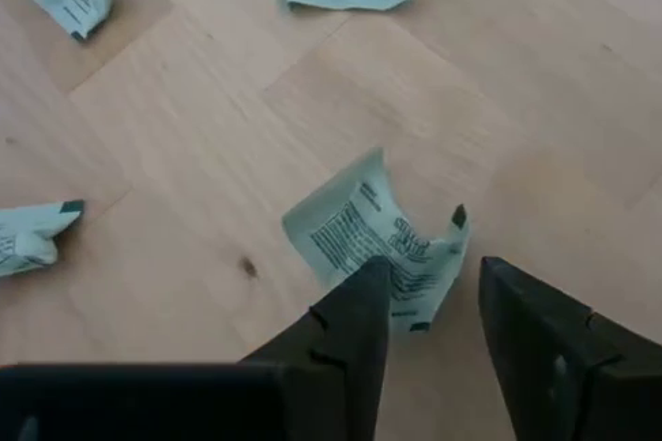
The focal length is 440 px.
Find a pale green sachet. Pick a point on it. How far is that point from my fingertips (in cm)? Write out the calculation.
Where the fingertips would meet: at (433, 274), depth ≈ 10.9 cm
Pale green sachet: at (348, 225), depth ≈ 11.1 cm
Ahead = object depth - fingertip depth = 11.1 - 10.9 = 0.2 cm
Right of the fingertips ≈ -2.1 cm
Down from the fingertips ≈ -1.2 cm
Distance = sqrt(ahead^2 + right^2 + down^2) = sqrt(0.2^2 + (-2.1)^2 + (-1.2)^2) = 2.4 cm
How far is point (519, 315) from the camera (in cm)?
8.0
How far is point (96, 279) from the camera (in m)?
0.124
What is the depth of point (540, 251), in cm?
11.1
